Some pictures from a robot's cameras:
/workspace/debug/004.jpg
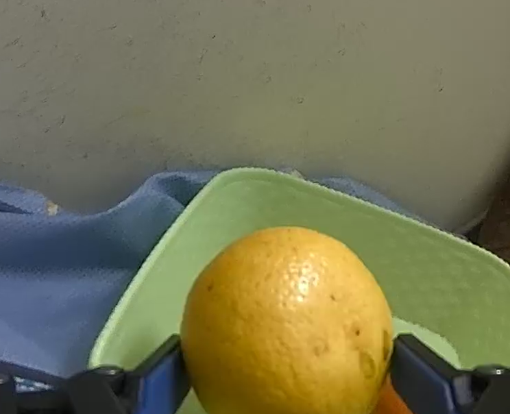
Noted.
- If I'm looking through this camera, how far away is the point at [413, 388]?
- ~11 cm
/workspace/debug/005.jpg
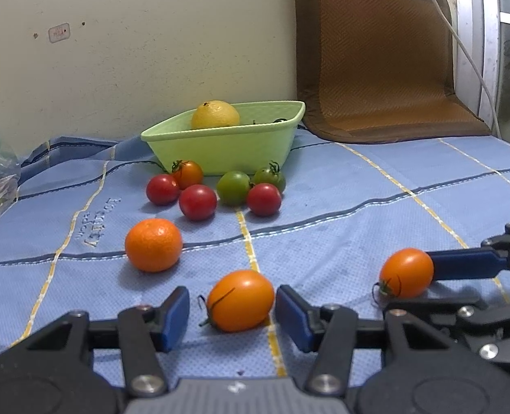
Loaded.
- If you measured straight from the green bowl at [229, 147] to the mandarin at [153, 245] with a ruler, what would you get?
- ~14 cm
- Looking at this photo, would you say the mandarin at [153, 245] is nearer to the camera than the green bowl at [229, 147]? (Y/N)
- Y
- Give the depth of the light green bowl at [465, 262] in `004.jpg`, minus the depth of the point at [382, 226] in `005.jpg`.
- 3 cm
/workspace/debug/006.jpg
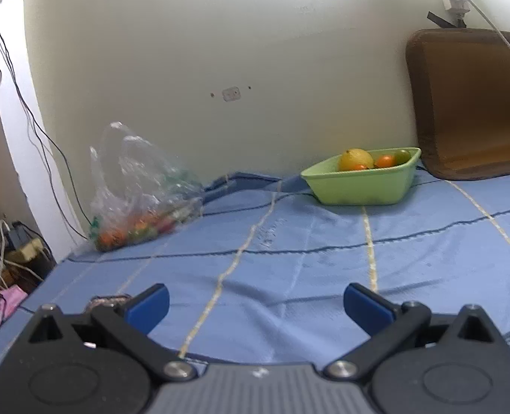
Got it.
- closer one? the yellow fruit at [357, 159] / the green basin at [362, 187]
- The green basin
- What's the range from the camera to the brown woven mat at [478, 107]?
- ~38 cm
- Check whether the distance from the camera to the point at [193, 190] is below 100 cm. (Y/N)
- Y
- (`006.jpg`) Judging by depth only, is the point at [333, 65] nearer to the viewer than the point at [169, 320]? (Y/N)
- N
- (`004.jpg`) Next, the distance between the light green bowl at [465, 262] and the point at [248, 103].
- ~13 cm
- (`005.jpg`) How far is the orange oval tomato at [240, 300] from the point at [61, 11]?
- ~44 cm
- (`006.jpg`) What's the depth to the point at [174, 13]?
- ~46 cm
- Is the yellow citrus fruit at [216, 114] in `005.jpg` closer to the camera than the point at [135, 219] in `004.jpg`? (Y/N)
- N
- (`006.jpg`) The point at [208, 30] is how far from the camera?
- ~46 cm
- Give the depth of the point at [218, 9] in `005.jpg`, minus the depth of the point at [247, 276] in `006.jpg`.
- 8 cm
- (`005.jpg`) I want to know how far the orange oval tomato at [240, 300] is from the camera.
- ~13 cm
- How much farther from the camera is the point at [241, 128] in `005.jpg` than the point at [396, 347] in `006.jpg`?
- 20 cm
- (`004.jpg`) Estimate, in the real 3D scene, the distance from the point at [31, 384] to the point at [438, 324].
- ~20 cm
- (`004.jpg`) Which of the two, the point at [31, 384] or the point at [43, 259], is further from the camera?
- The point at [43, 259]
